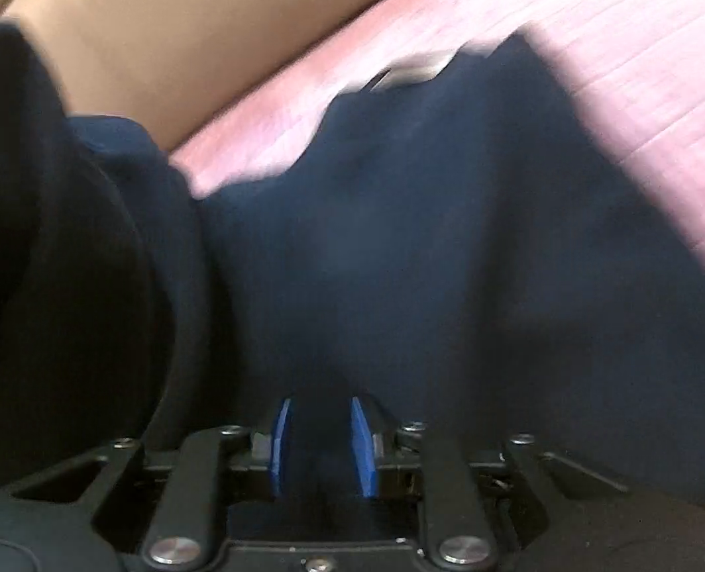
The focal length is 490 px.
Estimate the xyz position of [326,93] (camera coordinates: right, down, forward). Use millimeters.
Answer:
(-23, -179, 432)

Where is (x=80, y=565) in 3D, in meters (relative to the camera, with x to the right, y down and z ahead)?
(-0.032, 0.034, 0.046)

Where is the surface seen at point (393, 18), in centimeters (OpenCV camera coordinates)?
(4.5, -27.3, 44.9)

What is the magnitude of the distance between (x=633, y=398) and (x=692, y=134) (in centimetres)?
14.9

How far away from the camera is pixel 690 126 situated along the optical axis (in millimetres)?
190

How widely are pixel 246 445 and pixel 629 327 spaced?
11.2cm

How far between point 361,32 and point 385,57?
3.93 inches

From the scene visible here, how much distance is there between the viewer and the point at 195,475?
73 mm

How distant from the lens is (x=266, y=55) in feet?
1.764

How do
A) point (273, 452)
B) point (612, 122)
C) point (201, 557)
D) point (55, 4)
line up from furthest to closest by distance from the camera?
point (55, 4) > point (612, 122) > point (273, 452) > point (201, 557)

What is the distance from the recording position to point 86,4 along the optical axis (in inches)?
18.40

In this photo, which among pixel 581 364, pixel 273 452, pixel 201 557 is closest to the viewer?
pixel 201 557

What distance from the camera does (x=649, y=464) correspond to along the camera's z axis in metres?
0.110

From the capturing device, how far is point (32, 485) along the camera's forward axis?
6.4cm

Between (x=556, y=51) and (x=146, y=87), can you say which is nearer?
(x=556, y=51)

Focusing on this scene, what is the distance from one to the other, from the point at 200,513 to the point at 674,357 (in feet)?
0.424

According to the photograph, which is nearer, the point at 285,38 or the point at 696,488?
the point at 696,488

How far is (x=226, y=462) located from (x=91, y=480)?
0.026m

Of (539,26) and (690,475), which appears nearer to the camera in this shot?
(690,475)

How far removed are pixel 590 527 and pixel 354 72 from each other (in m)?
0.436

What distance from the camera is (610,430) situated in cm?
12.1

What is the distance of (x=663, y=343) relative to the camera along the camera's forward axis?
0.123 metres

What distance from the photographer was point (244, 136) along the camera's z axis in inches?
19.17
